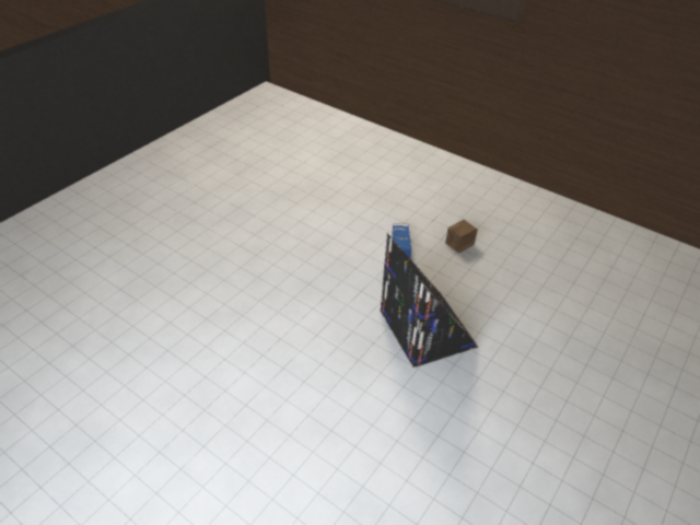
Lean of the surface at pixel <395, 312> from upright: 0 degrees
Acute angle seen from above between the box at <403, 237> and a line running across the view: 89 degrees
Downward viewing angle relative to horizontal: 43 degrees
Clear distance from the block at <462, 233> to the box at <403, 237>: 0.049 m
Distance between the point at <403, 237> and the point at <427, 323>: 0.201 m
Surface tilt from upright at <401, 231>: 90 degrees
